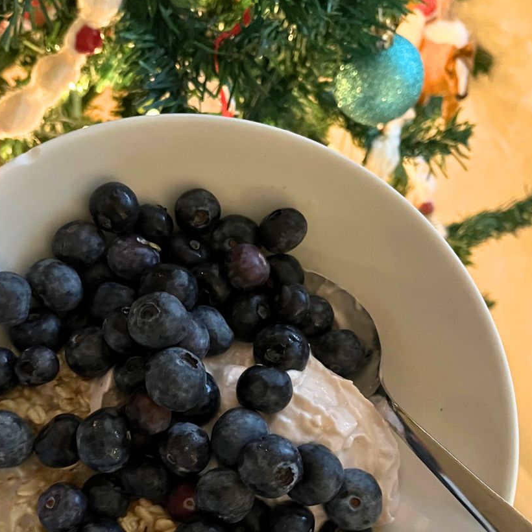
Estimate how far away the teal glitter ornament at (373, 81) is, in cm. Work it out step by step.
Edge pixels: (340, 110), (422, 60)
Physical size ≈ 3.3 cm
Size in pixels = √((422 − 340)² + (110 − 60)²) = 96 px
Focal length ≈ 780 px
Distance from the camera = focal length × physical size / size in pixels = 780 × 3.3 / 96 = 26.8 cm
